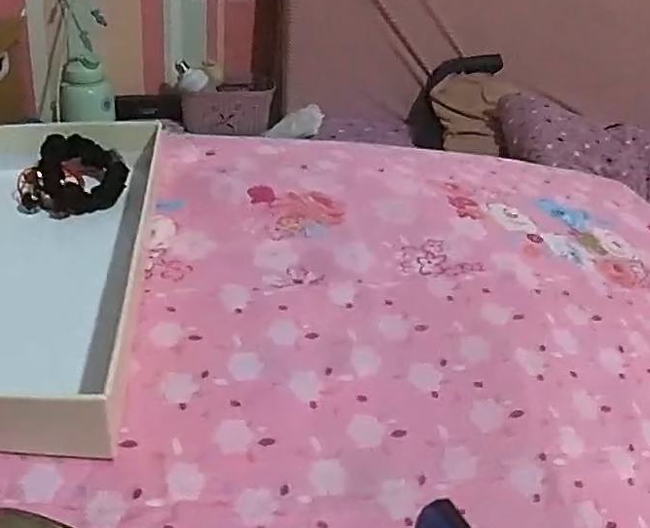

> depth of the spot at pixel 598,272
0.353 m
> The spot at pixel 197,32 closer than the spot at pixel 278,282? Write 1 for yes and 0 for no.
0
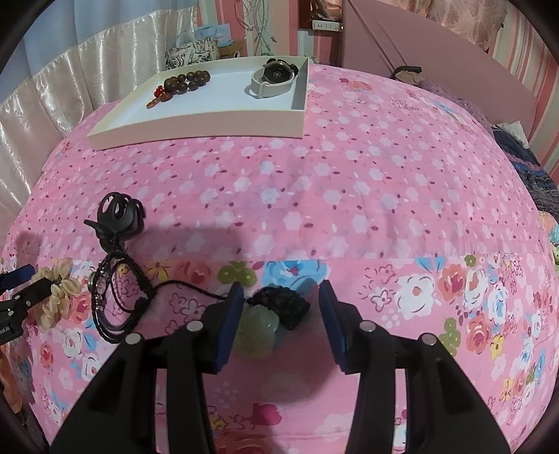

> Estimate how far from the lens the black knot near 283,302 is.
0.119 m
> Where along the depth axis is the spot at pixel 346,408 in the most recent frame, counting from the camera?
0.092 m
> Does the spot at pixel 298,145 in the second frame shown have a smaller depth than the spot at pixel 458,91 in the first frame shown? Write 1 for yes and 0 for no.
1
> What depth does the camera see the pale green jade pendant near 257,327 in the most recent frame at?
0.116 m
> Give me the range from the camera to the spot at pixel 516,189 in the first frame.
0.435 m
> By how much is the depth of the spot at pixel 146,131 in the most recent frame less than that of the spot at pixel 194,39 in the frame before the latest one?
1.000 m
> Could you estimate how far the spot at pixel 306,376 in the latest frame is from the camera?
0.105 m
